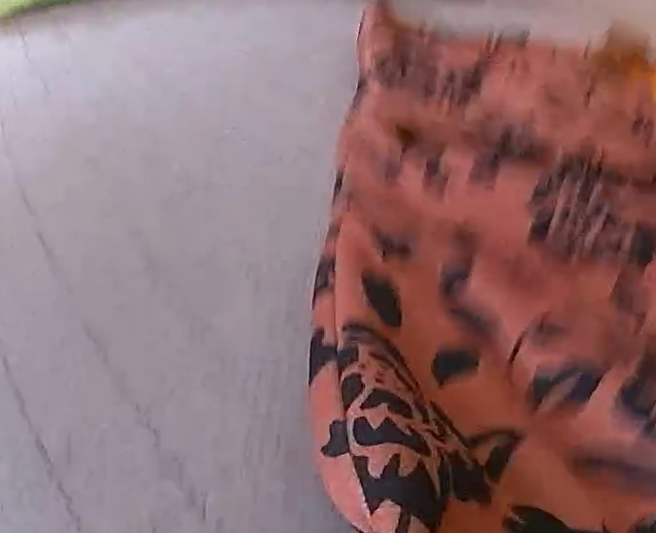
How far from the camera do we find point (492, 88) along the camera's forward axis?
1.130ft

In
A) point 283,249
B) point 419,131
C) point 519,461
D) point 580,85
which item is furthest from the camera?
point 580,85

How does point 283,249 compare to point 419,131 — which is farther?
point 419,131

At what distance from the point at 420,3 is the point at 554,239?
0.35 meters

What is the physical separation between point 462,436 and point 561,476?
1.19 inches

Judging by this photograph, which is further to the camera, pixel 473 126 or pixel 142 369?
pixel 473 126

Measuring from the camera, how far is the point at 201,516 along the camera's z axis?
0.16m

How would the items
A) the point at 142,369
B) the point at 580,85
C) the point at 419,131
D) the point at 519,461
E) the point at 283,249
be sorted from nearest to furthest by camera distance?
the point at 519,461
the point at 142,369
the point at 283,249
the point at 419,131
the point at 580,85

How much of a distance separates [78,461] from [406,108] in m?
0.24

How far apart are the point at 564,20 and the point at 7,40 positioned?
518 mm

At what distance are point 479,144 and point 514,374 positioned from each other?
149 mm

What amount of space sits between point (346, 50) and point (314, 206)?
0.609ft

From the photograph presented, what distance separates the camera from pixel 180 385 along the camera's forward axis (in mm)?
189

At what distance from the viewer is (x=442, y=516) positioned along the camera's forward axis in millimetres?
125

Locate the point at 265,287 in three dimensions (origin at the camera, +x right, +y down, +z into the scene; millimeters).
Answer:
(-23, 8, 223)

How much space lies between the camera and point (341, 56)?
15.36 inches

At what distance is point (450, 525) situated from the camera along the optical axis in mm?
127

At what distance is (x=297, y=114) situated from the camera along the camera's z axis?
0.33 metres

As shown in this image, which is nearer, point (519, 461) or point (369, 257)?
point (519, 461)

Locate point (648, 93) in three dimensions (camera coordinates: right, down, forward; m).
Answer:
(0.226, -0.139, 0.383)

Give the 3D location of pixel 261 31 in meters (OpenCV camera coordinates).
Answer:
(-0.052, -0.176, 0.420)

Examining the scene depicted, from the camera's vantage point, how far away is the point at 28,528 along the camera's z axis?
5.88 inches

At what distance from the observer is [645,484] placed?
0.482 ft
